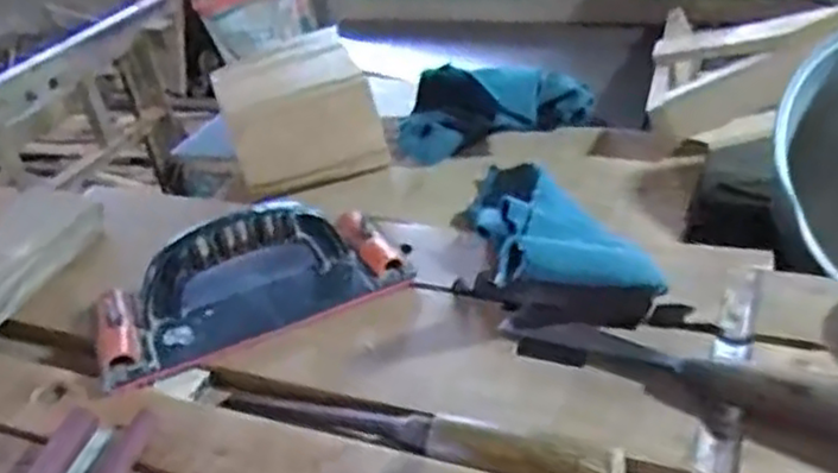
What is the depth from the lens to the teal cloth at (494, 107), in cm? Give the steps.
Edges: (395, 141), (592, 92)
True span parallel to the image plane ≈ 19.7 cm
Span in the image = √((592 − 395)² + (141 − 92)²) = 203 px
Focal length ≈ 810 px
Distance = focal length × true span ÷ span in the image = 810 × 19.7 ÷ 203 = 78.6 cm
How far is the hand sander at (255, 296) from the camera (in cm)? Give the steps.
Edges: (99, 365), (405, 248)
True span parallel to the image plane ≈ 23.1 cm
Span in the image = √((405 − 99)² + (365 − 248)²) = 328 px
Distance = focal length × true span ÷ span in the image = 810 × 23.1 ÷ 328 = 57.0 cm
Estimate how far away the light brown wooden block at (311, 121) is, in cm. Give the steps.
Edges: (286, 41), (333, 180)
True span parallel to the image plane ≈ 14.5 cm
Span in the image = √((333 − 286)² + (180 − 41)²) = 147 px
Distance = focal length × true span ÷ span in the image = 810 × 14.5 ÷ 147 = 79.9 cm
